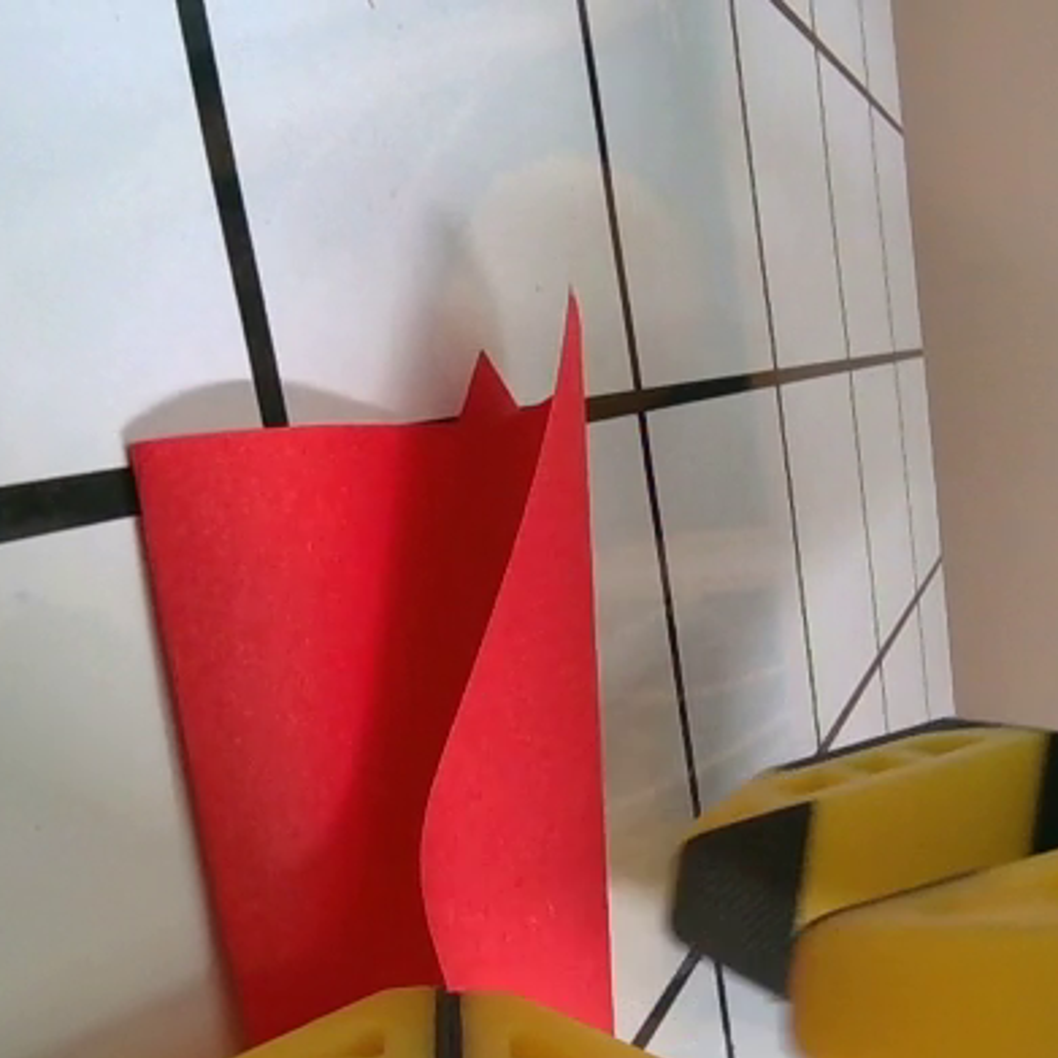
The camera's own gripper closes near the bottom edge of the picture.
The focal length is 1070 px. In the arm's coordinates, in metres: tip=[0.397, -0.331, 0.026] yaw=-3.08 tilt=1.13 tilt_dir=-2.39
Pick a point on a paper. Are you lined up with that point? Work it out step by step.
Paper: pixel (361, 702)
Going straight down, the gripper lands at: (322, 1029)
Error right in the image: about 0.004 m
Error up in the image: about 0.032 m
Image right, in the arm's axes = (cos(yaw), sin(yaw)) = (cos(-3.08), sin(-3.08)) = (-0.998, -0.062)
Image up, in the arm's axes = (-sin(yaw), cos(yaw)) = (0.062, -0.998)
Move = error right * image right + error up * image up = 0.004 * (-0.998, -0.062) + 0.032 * (0.062, -0.998) = (-0.002, -0.032) m
New position = tip + move = (0.397, -0.331) + (-0.002, -0.032) = (0.395, -0.363) m
Distance to move = sqrt((-0.002)^2 + (-0.032)^2) = 0.032 m
Lined up (within 0.02 m)? 0.032 >= 0.02, so no
